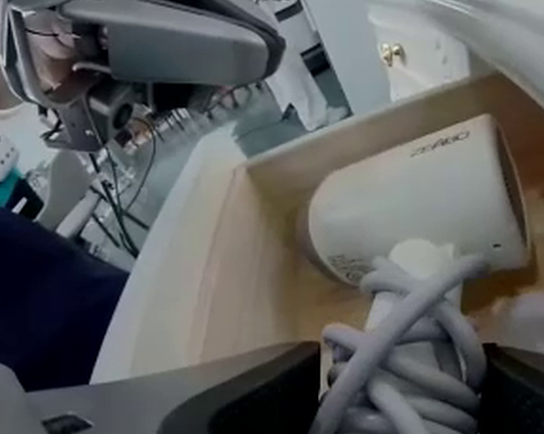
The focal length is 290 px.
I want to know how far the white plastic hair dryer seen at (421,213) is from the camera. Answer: Its depth is about 9.3cm.
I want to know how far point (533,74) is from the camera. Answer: Its depth is about 5.2cm.
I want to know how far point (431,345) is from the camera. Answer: Its depth is about 6.9cm.
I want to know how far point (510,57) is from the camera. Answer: Its depth is about 6.3cm.
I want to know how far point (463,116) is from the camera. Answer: Its depth is about 14.6cm.
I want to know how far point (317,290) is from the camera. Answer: Its depth is about 20.1cm.
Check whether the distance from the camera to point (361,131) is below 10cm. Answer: no
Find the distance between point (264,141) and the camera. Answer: Close to 236.3cm.
